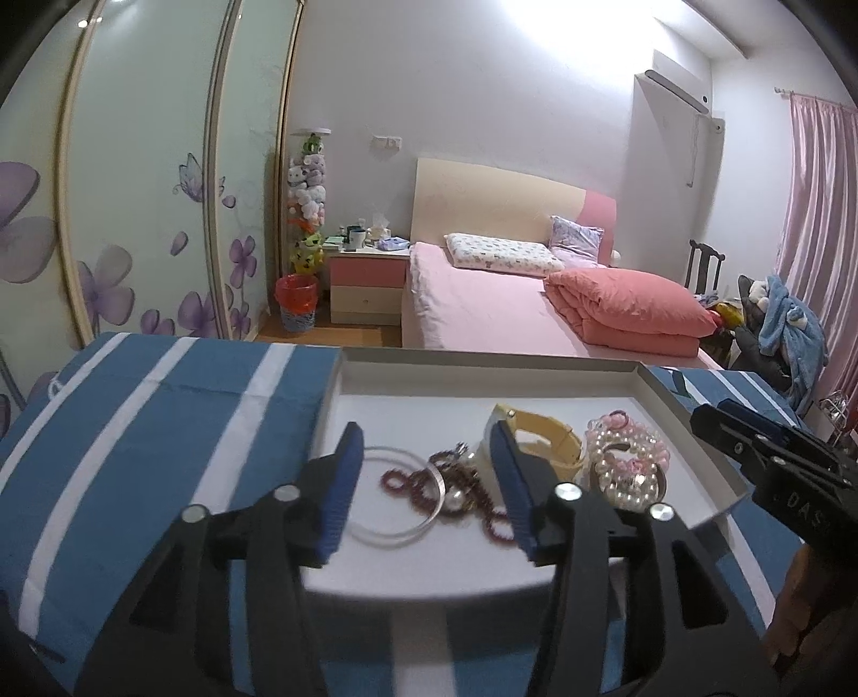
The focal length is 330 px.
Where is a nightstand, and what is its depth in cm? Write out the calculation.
Location: (368, 279)
Opposite edges: (366, 324), (367, 247)
Apparent span = √((367 - 366)² + (324 - 247)²) = 77 px
Physical span ≈ 46.4 cm
Distance = focal length × physical span / apparent span = 330 × 46.4 / 77 = 198.9 cm
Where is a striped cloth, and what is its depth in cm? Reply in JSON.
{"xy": [162, 424], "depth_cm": 20.5}
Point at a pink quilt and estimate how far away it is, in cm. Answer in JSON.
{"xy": [454, 308], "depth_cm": 126.0}
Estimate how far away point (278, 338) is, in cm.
176.6
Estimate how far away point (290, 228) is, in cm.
185.3
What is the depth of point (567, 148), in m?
1.836
